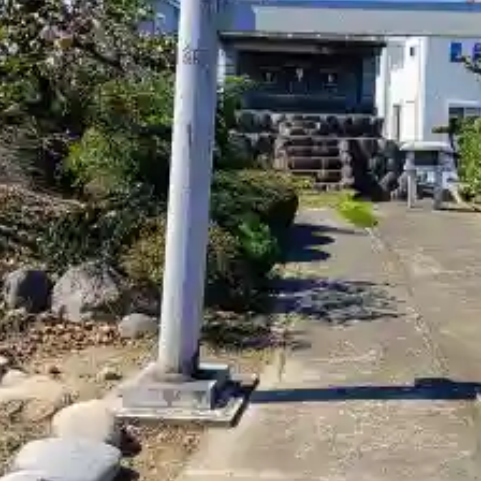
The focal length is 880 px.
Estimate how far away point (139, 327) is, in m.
7.115
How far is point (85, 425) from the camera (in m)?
4.844
